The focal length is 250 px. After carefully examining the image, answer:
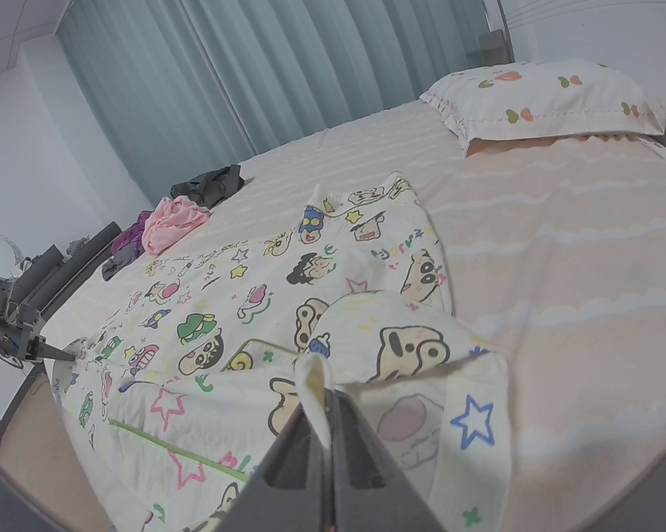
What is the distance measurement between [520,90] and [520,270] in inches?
13.47

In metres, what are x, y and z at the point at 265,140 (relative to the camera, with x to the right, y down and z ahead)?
(-0.466, -0.878, 1.570)

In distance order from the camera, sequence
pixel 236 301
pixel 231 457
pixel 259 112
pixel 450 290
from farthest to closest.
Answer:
pixel 259 112 > pixel 236 301 > pixel 450 290 > pixel 231 457

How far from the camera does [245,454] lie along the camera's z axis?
107 mm

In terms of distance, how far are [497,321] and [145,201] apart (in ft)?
10.25

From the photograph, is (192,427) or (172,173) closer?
(192,427)

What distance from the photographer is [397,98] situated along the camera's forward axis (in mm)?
1234

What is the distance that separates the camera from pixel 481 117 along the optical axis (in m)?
0.30

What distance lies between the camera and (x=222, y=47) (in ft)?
3.85

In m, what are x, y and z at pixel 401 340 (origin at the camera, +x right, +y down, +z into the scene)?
(0.036, 0.039, 0.125)

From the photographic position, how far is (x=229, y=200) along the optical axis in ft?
2.23

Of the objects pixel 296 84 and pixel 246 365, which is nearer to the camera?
pixel 246 365

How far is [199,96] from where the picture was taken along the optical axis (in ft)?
4.66

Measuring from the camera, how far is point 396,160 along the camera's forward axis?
0.42m

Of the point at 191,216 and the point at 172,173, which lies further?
the point at 172,173

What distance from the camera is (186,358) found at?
0.662 ft

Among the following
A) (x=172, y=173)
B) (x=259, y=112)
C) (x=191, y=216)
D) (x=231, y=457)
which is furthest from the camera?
(x=172, y=173)

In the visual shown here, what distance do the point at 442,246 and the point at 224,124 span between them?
1.89m

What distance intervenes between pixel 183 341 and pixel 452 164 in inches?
16.46

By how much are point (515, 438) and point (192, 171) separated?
239.6 centimetres

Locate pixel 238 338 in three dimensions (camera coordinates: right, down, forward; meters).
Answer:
(-0.083, 0.064, 0.203)

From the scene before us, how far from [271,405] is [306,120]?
165.1cm

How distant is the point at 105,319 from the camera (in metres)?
0.39
